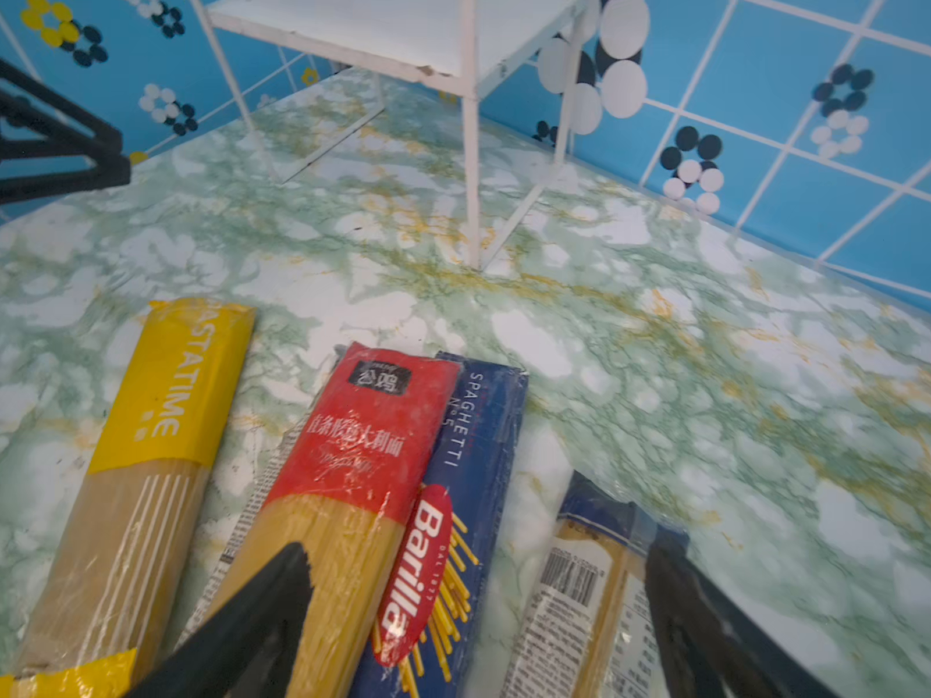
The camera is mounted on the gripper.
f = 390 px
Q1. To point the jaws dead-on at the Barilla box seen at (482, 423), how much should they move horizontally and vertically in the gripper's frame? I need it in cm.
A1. 0.9 centimetres right and 7.9 centimetres down

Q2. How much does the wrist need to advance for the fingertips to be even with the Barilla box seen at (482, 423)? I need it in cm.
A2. 15.1 centimetres

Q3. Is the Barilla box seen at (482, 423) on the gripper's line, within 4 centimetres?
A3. nope

